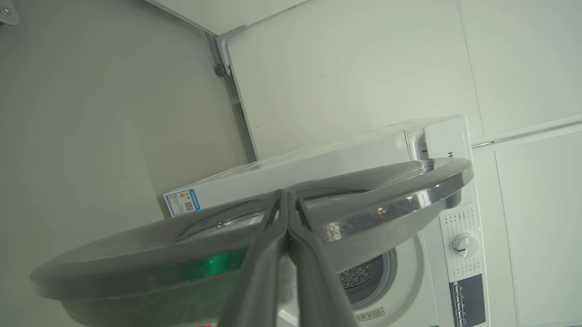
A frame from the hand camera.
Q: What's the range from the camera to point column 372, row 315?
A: 55cm
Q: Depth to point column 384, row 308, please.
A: 54cm
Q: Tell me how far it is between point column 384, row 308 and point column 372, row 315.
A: 4cm
